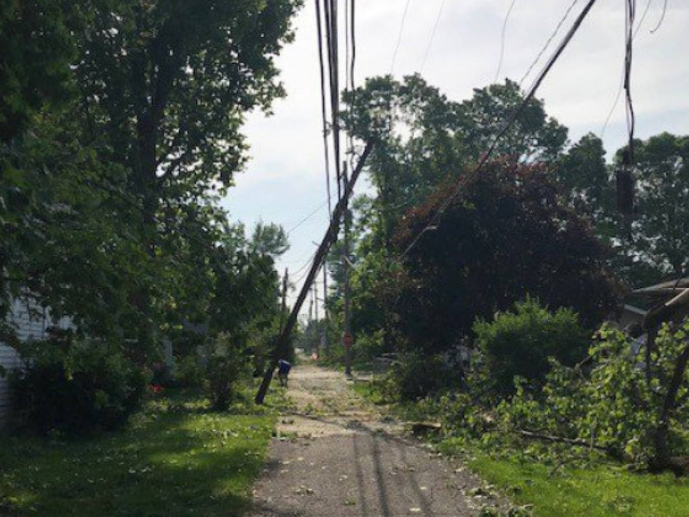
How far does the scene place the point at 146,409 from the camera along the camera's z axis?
2023 cm

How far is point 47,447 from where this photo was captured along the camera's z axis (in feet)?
43.6

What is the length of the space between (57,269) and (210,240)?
332 centimetres

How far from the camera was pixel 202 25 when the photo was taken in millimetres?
24691

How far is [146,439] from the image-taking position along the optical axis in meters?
14.6

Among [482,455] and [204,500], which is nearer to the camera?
[204,500]

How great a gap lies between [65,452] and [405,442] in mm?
5276

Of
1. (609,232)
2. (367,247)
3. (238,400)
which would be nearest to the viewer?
(238,400)

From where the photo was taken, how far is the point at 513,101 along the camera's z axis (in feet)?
173

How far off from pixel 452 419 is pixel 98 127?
15032 mm

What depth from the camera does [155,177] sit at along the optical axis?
88.4ft

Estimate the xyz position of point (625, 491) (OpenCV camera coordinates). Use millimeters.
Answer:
(2830, 2345, 9140)

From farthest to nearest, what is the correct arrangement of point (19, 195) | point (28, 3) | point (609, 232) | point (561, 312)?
point (609, 232), point (561, 312), point (28, 3), point (19, 195)

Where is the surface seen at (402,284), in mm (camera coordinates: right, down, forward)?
(1652, 741, 25639)

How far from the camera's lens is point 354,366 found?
6249 cm

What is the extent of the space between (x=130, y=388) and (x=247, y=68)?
16.8 metres

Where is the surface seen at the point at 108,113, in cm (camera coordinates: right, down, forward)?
(-676, -416, 2579)

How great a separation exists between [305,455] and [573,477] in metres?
4.16

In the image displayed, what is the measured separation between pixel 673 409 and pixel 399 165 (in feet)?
151

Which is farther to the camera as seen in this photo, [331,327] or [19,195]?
[331,327]

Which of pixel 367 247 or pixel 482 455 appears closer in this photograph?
pixel 482 455

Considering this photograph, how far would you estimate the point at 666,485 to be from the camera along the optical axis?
31.3 feet

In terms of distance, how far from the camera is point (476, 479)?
1042 cm
